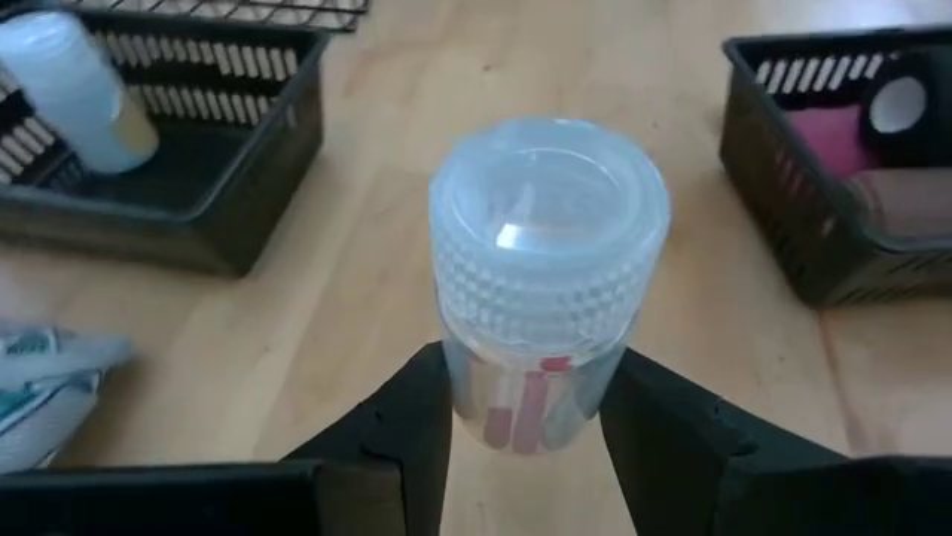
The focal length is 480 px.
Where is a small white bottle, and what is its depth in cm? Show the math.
Pixel: (57, 66)
Endpoints: (40, 115), (110, 66)
Apparent size = sqrt((110 - 40)^2 + (115 - 66)^2) = 85 px
True size ≈ 3.5 cm
Distance = focal length * true size / apparent size = 480 * 3.5 / 85 = 19.8 cm
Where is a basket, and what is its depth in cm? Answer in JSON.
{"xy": [848, 265], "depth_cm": 15.3}
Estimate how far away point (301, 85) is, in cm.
18.8
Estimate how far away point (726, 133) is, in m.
0.211
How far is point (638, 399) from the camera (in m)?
0.081
